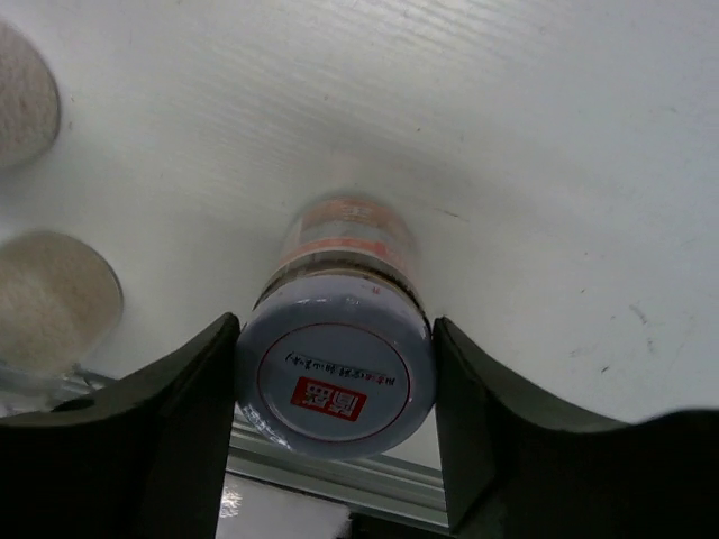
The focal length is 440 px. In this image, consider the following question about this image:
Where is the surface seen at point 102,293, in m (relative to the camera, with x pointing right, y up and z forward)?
(-0.122, -0.008, 0.207)

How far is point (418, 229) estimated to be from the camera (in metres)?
0.20

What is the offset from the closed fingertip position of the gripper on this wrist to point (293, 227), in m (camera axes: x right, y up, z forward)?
(-0.022, 0.038, 0.042)

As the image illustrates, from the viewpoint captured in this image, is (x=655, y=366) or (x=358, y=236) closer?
(x=358, y=236)

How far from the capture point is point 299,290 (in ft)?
0.39

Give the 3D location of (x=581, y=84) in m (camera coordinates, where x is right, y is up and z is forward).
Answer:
(0.089, 0.077, 0.176)

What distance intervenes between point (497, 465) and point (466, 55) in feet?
0.51

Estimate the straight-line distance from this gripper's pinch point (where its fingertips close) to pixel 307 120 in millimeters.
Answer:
89

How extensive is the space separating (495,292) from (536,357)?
48mm

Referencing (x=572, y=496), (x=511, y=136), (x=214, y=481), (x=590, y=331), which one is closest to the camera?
(x=572, y=496)

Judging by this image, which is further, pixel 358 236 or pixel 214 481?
pixel 358 236

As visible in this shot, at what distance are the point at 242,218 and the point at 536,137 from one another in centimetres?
13.4

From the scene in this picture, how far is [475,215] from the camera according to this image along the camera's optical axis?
20.0cm

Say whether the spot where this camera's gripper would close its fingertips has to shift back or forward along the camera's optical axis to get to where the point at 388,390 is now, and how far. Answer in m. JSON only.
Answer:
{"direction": "back", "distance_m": 0.026}

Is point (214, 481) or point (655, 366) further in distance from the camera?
point (655, 366)

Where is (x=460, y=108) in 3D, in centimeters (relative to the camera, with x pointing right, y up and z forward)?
(4.1, 6.9, 18.0)

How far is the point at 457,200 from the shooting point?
198 millimetres

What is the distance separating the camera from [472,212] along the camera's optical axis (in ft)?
0.66

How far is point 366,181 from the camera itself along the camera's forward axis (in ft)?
0.64

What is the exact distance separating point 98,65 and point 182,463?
0.541 ft

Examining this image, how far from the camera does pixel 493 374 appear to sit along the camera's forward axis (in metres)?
0.09

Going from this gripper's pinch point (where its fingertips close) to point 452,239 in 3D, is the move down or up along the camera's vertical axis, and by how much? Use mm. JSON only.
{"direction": "up", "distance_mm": 34}

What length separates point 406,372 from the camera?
4.78 inches

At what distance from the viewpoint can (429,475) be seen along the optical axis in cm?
27.7

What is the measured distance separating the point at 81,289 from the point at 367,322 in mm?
150

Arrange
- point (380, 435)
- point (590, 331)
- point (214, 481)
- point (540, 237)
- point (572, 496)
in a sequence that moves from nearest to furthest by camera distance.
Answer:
point (572, 496) < point (214, 481) < point (380, 435) < point (540, 237) < point (590, 331)

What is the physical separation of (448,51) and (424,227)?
0.07 metres
